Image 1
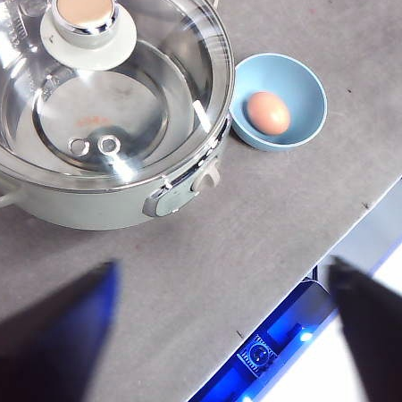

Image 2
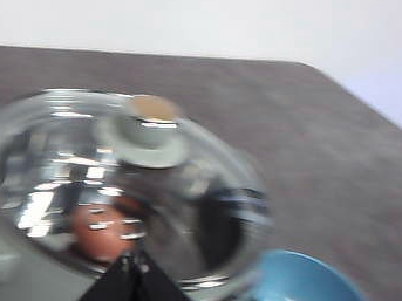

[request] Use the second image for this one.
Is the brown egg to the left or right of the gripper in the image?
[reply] Left
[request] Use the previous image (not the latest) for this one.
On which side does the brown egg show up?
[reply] Right
